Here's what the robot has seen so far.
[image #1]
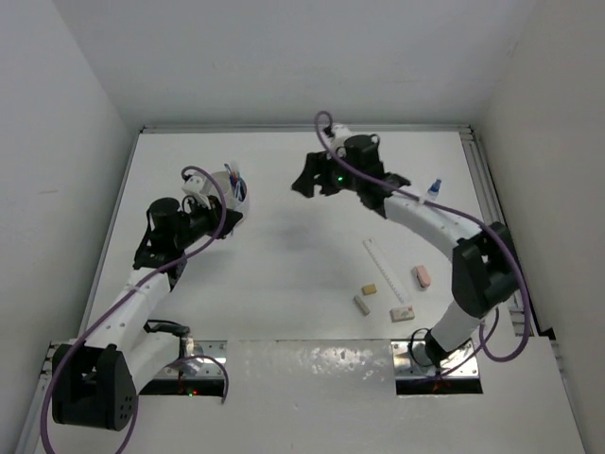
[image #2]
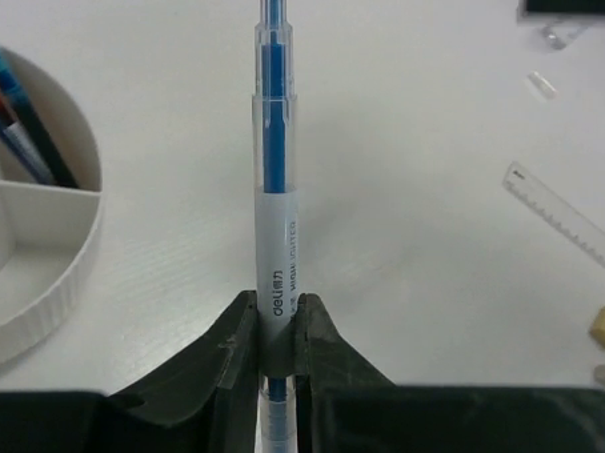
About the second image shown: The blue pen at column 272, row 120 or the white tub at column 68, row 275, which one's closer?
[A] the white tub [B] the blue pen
B
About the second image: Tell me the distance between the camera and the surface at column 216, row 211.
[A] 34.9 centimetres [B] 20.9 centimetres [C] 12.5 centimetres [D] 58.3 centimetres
A
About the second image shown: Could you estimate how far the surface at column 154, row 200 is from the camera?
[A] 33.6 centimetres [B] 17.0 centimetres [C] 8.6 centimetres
A
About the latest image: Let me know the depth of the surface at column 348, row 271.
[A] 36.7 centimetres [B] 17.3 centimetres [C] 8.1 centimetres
A
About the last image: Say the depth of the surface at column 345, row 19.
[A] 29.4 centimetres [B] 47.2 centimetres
B
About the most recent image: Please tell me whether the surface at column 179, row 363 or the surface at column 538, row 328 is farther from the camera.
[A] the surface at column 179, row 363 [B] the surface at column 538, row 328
B
